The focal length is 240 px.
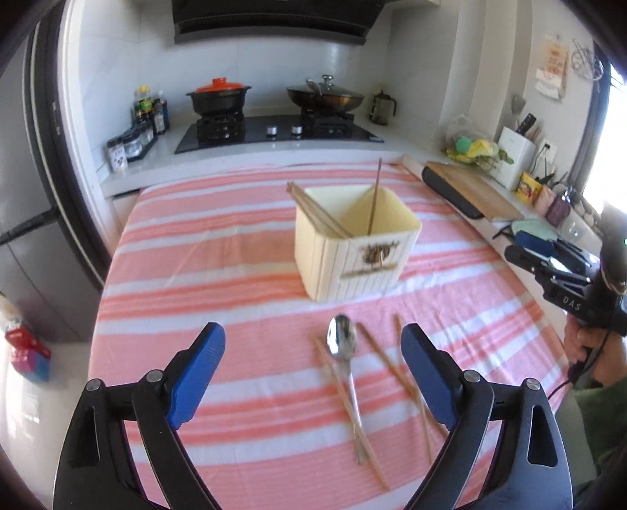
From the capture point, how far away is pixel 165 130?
82.7 centimetres

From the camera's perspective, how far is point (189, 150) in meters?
0.64

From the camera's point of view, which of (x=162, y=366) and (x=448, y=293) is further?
(x=448, y=293)

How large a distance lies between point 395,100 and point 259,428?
136.5 centimetres

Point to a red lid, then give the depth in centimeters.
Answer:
[219, 85], 65.7 centimeters

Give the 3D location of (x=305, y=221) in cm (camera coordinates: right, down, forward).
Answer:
(-0.8, -5.1, 31.8)

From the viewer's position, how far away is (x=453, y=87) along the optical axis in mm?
681

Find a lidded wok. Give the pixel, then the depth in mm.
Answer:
[325,98], 722 mm

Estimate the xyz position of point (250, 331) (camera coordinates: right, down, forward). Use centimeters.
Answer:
(-8.3, 9.9, 31.5)

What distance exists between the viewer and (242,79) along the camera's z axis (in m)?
0.88

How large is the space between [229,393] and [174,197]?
49.7 centimetres

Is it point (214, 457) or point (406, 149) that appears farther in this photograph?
point (406, 149)

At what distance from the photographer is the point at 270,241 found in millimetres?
445

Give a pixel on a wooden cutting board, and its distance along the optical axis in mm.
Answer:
[470, 188], 580 mm

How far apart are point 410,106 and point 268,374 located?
1.21 m

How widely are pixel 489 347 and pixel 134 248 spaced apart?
692 millimetres

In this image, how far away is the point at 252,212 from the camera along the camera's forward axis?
1.668ft

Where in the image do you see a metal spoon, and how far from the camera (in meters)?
[343,355], 0.297 meters

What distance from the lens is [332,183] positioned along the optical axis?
0.64 meters

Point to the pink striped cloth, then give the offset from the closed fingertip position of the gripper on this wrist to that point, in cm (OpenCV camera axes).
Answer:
(203,282), offset (-17.3, 0.2, 23.3)

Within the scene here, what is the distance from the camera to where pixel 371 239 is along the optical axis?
0.29 metres

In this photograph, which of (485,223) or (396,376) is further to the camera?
(485,223)

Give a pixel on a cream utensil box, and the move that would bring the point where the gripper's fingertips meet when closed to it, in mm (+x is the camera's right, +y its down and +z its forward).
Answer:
(355, 243), offset (53, -54, 156)
